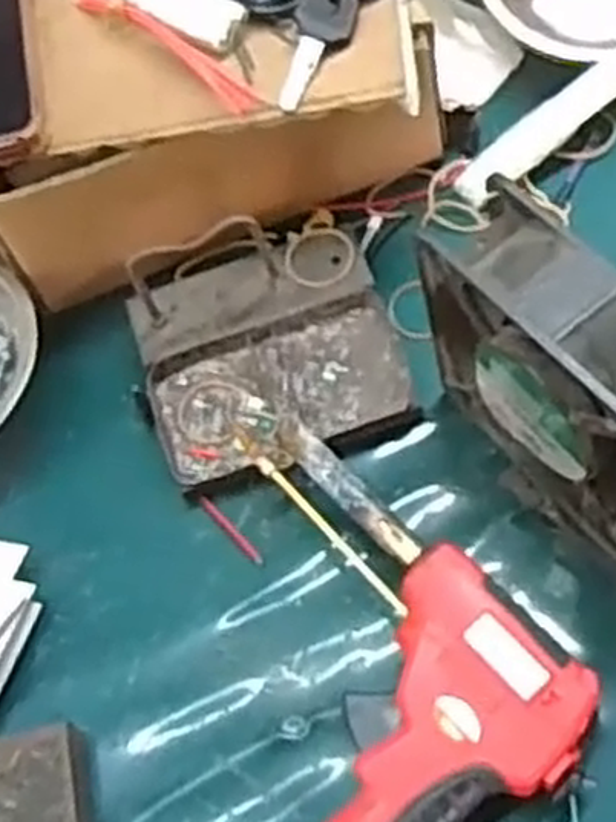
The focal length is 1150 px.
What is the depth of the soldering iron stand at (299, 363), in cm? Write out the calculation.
Edge pixels: (147, 407), (399, 337)
True size: about 11.5 cm
Size in pixels = sqrt((399 - 147)^2 + (407 - 337)^2) = 262 px
Distance from the camera = focal length * true size / size in pixels = 1150 * 11.5 / 262 = 50.5 cm
